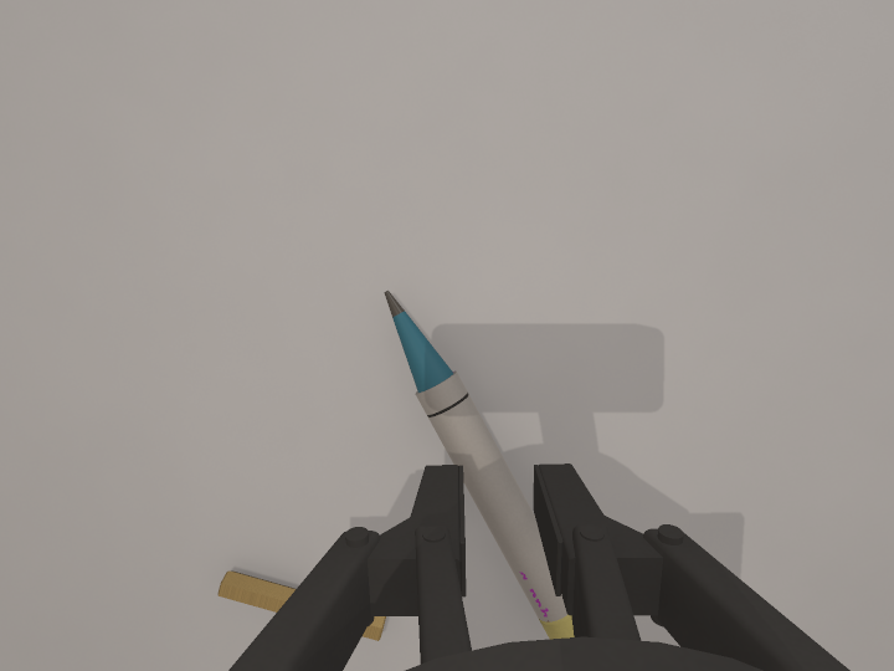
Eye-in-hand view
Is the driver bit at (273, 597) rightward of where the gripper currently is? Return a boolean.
False
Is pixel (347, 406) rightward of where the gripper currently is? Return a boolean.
False
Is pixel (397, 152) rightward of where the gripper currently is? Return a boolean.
False
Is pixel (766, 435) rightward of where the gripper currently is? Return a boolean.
True
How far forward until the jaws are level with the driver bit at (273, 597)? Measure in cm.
1.6 centimeters.
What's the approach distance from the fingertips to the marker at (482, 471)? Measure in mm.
17 millimeters.
